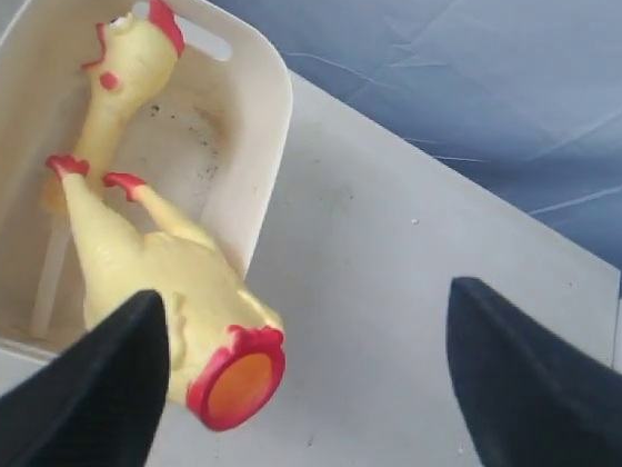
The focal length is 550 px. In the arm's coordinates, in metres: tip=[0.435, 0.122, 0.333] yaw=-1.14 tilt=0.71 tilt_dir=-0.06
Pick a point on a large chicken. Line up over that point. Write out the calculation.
Large chicken: pixel (161, 268)
Where the gripper would land: (123, 323)
Error right in the picture ≈ -0.006 m (as if seen from straight overhead; perspective puts the point's pixel right of the landing spot)
Error up in the picture ≈ 0.028 m
Picture right, in the arm's axes = (cos(yaw), sin(yaw)) = (cos(-1.14), sin(-1.14)) = (0.418, -0.909)
Picture up, in the arm's axes = (-sin(yaw), cos(yaw)) = (0.909, 0.418)
Move = error right * picture right + error up * picture up = -0.006 * (0.418, -0.909) + 0.028 * (0.909, 0.418) = (0.023, 0.017) m
Goal = tip + move = (0.435, 0.122) + (0.023, 0.017) = (0.458, 0.139) m
Distance to move = sqrt(0.023^2 + 0.017^2) = 0.029 m
Lined up before moving (within 0.02 m)? 0.029 >= 0.02, so no
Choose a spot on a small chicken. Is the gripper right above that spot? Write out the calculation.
Small chicken: pixel (128, 57)
Where the gripper would land: (123, 323)
Error right in the picture ≈ -0.026 m
Error up in the picture ≈ 0.175 m
Picture right, in the arm's axes = (cos(yaw), sin(yaw)) = (cos(-1.14), sin(-1.14)) = (0.418, -0.909)
Picture up, in the arm's axes = (-sin(yaw), cos(yaw)) = (0.909, 0.418)
Move = error right * picture right + error up * picture up = -0.026 * (0.418, -0.909) + 0.175 * (0.909, 0.418) = (0.148, 0.097) m
Goal = tip + move = (0.435, 0.122) + (0.148, 0.097) = (0.583, 0.219) m
Distance to move = sqrt(0.148^2 + 0.097^2) = 0.177 m
Lined up (within 0.02 m)? 0.177 >= 0.02, so no
